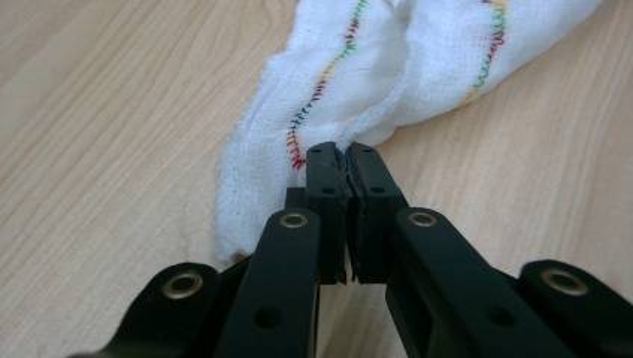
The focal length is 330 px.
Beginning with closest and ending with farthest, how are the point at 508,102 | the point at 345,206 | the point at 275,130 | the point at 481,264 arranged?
the point at 481,264 → the point at 345,206 → the point at 275,130 → the point at 508,102

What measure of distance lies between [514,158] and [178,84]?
133mm

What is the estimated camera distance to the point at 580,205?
0.111 metres

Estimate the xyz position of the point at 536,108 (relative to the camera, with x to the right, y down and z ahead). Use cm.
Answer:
(8.6, -2.8, 12.6)

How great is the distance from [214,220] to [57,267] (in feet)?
0.174

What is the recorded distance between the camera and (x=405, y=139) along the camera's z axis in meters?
0.121

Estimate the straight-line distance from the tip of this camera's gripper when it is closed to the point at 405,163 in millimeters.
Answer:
29

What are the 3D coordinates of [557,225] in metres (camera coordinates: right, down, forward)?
(0.081, 0.016, 0.108)

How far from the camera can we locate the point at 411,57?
10.3cm

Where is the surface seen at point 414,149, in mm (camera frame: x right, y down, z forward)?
(36, -11, 119)

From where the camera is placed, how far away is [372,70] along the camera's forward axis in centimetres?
11.1

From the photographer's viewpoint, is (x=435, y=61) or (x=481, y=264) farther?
(x=435, y=61)

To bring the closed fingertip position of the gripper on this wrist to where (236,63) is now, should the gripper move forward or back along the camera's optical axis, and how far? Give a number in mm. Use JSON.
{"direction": "forward", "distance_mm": 27}

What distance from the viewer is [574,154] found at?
118mm

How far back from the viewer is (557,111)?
125mm

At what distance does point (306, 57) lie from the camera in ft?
0.391

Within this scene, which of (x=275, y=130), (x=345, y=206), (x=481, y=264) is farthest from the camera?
(x=275, y=130)

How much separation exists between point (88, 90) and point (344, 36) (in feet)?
0.347

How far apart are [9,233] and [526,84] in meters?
0.198

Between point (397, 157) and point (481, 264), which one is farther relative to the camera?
point (397, 157)

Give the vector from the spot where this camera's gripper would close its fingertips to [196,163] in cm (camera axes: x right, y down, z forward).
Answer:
(-4.9, -0.1, 1.0)

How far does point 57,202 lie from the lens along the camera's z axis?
0.113 meters

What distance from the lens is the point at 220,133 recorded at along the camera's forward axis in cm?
12.3

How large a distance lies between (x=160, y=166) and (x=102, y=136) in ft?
0.092

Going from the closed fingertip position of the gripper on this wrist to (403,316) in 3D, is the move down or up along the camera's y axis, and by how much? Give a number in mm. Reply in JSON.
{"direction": "down", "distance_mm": 35}

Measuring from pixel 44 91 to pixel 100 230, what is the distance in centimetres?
6.9
